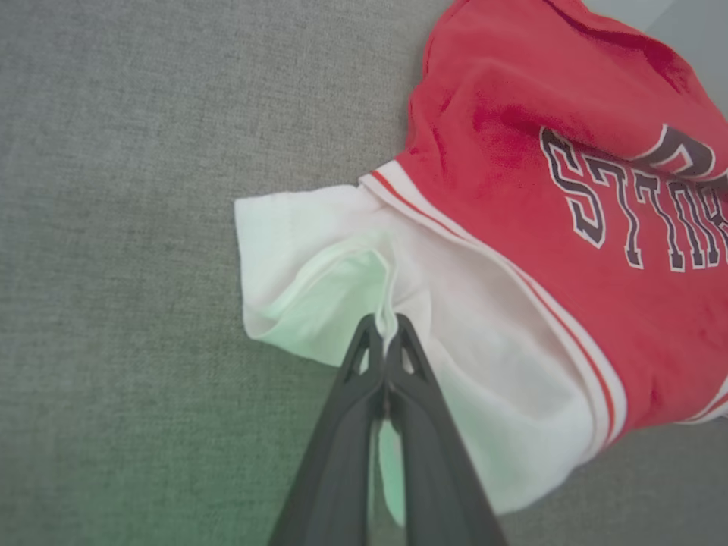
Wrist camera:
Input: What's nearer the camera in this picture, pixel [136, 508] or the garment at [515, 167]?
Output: pixel [136, 508]
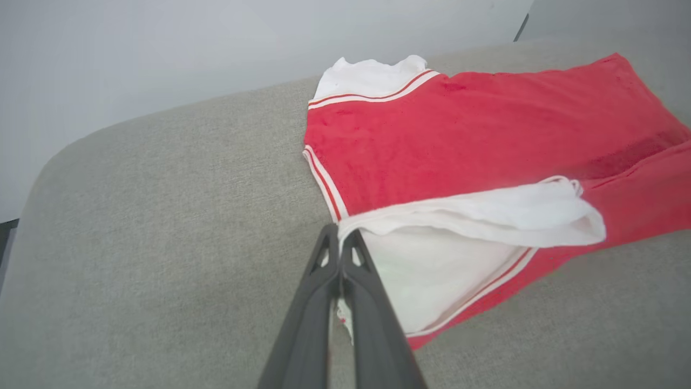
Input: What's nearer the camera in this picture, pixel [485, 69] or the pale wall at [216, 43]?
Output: pixel [485, 69]
